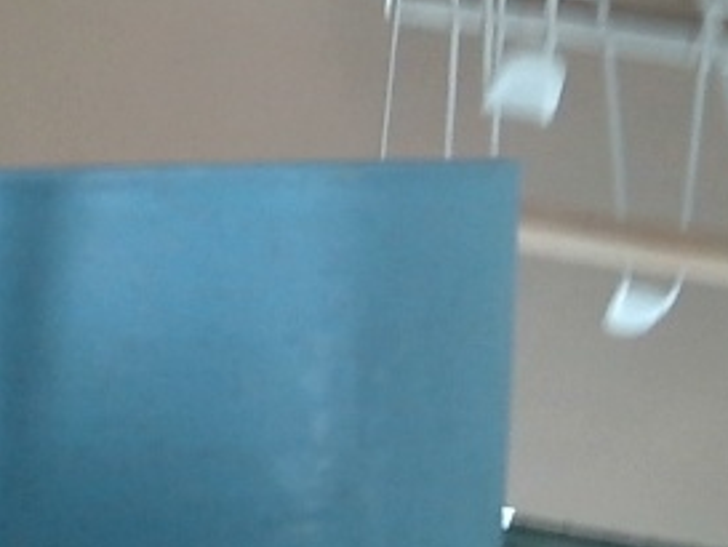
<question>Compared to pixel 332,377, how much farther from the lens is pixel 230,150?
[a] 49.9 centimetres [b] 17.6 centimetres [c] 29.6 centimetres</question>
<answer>a</answer>
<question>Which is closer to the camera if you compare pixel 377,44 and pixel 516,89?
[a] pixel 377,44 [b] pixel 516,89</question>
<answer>b</answer>
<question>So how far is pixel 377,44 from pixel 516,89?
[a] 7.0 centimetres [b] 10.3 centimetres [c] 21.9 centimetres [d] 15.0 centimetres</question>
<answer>c</answer>
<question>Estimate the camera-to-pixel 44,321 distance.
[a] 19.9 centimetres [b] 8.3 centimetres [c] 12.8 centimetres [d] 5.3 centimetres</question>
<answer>b</answer>
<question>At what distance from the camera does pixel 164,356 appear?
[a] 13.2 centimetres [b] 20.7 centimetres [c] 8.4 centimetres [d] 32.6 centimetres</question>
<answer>c</answer>
